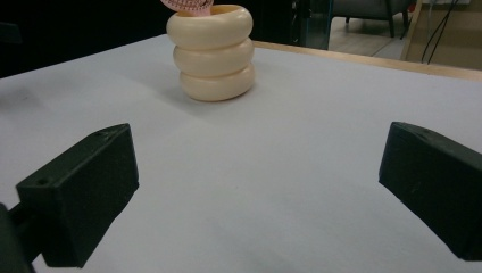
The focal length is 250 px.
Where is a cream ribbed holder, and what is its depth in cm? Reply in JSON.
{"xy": [210, 51], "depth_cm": 27.8}
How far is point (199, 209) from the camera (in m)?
0.177
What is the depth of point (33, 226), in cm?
5.6
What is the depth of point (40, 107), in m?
0.343
